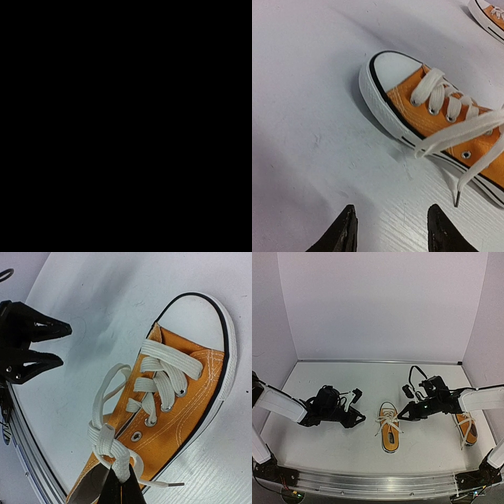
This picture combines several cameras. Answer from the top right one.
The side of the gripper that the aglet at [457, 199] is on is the right.
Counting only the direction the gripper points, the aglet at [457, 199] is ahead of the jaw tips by 0.05 meters.
